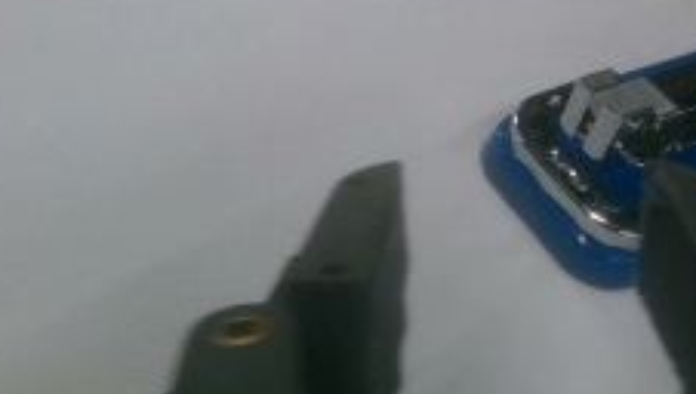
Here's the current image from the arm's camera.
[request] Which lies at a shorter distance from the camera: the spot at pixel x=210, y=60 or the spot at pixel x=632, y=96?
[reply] Going with the spot at pixel x=632, y=96.
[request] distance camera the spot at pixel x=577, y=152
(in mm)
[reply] 159 millimeters from the camera.
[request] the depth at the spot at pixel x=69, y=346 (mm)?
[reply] About 142 millimeters.
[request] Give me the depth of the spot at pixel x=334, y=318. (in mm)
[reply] Looks like 75 millimeters.
